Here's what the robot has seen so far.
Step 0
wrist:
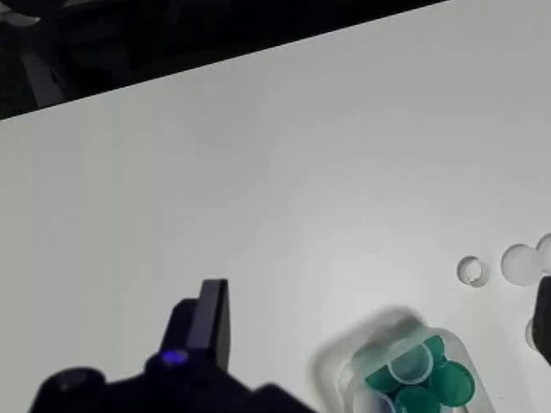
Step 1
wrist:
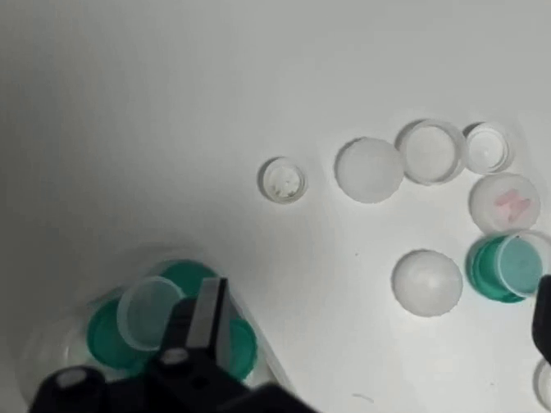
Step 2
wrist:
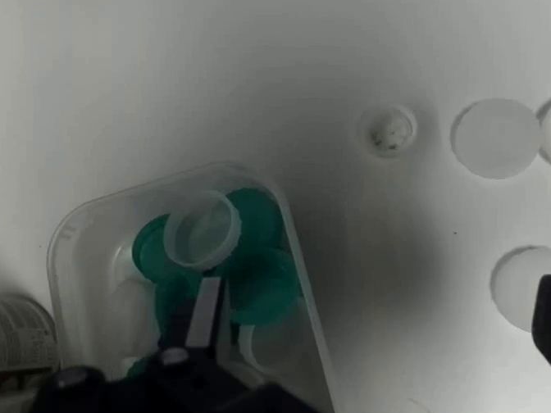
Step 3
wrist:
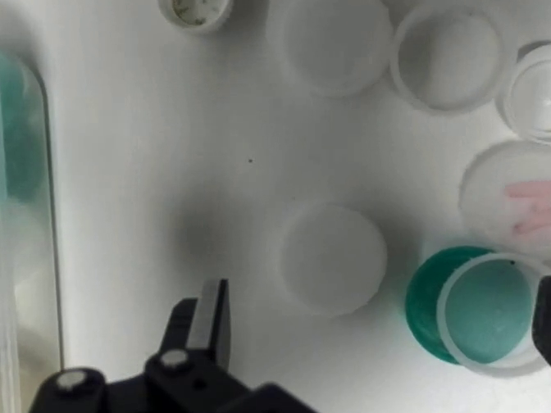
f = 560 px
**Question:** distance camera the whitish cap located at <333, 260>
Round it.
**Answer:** Somewhere near 8 inches.

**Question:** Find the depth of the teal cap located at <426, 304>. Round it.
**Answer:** Roughly 7 inches from the viewpoint.

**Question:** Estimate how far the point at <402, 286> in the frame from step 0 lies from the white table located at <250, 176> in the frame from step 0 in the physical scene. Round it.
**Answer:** Somewhere around 7 inches.

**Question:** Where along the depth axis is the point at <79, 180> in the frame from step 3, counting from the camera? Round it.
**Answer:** The camera is 9 inches from the point at <79, 180> in the frame from step 3.

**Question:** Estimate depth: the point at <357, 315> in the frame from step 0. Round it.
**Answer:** About 20 inches from the camera.

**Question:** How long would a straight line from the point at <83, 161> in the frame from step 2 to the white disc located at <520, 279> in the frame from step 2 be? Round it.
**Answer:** Approximately 10 inches.

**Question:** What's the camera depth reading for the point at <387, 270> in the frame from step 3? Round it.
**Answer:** It's about 8 inches away.

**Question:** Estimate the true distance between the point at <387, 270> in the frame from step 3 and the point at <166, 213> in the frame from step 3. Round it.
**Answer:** roughly 3 inches

